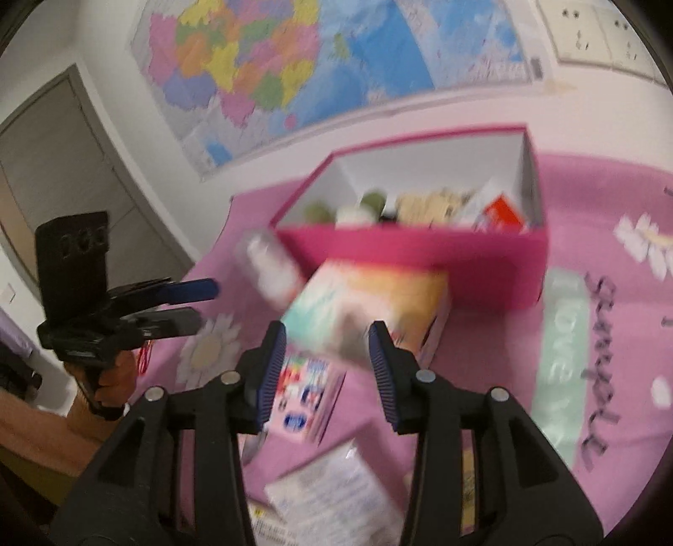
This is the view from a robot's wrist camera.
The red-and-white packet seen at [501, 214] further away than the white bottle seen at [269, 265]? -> Nope
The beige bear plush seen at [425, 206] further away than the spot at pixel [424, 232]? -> Yep
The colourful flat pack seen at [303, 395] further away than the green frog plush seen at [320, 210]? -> Nope
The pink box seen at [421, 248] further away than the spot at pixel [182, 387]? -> Nope
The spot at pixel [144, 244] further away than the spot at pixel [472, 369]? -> Yep
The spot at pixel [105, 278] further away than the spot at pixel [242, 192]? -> Nope
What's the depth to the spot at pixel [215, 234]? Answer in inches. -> 44.1
